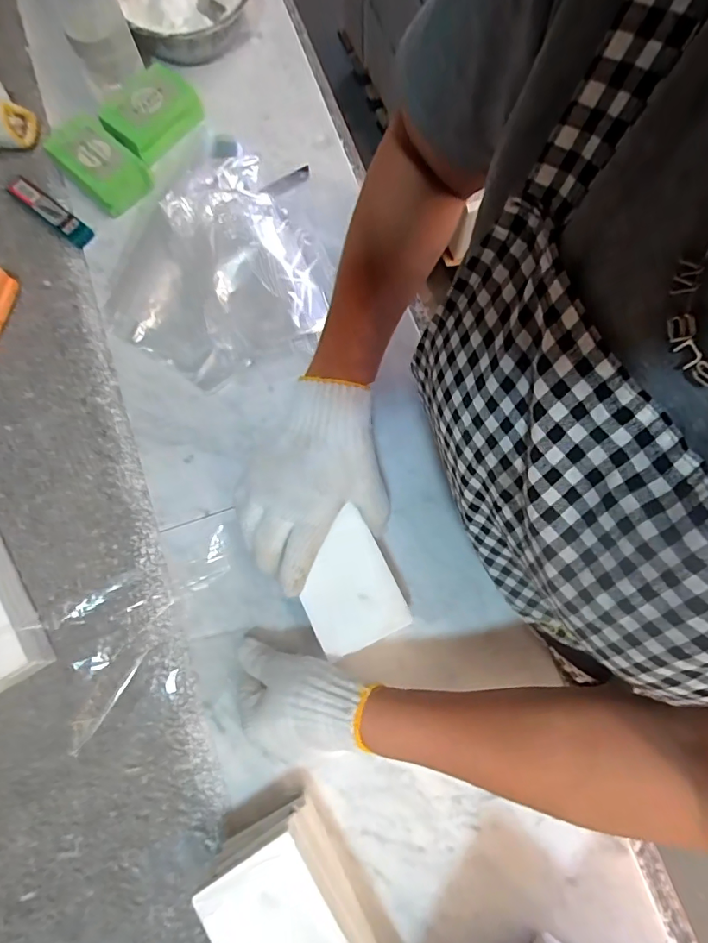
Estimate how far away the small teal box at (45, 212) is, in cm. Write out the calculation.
Edge pixels: (12, 180), (89, 243)
True size ≈ 10.4 cm
Size in pixels = sqrt((89 - 12)^2 + (243 - 180)^2) = 99 px
Focal length ≈ 480 px
Depth = focal length * true size / size in pixels = 480 * 10.4 / 99 = 50.4 cm
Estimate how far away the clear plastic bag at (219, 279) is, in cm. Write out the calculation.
Edge pixels: (307, 165), (178, 372)
True size ≈ 24.1 cm
Size in pixels = sqrt((307 - 178)^2 + (372 - 165)^2) = 244 px
Depth = focal length * true size / size in pixels = 480 * 24.1 / 244 = 47.4 cm
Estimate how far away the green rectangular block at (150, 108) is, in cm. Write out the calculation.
Edge pixels: (117, 140), (186, 80)
True size ≈ 9.8 cm
Size in pixels = sqrt((186 - 117)^2 + (140 - 80)^2) = 91 px
Depth = focal length * true size / size in pixels = 480 * 9.8 / 91 = 51.7 cm
